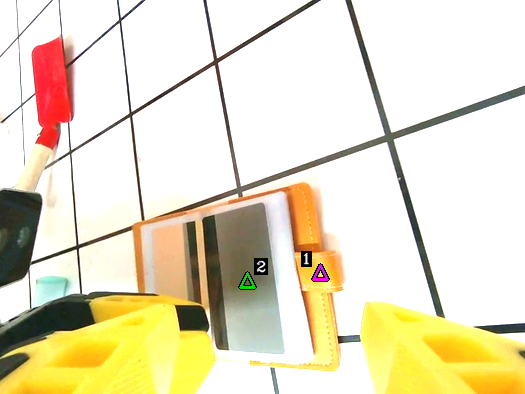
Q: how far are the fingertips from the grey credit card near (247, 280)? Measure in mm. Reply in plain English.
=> The grey credit card near (247, 280) sits 103 millimeters from the gripper's fingertips.
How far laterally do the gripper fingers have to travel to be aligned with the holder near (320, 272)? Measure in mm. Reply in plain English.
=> Laterally, the holder near (320, 272) lies away from the gripper tips by 29 millimeters to the right.
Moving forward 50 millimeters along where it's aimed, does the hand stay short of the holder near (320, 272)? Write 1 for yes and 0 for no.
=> 1
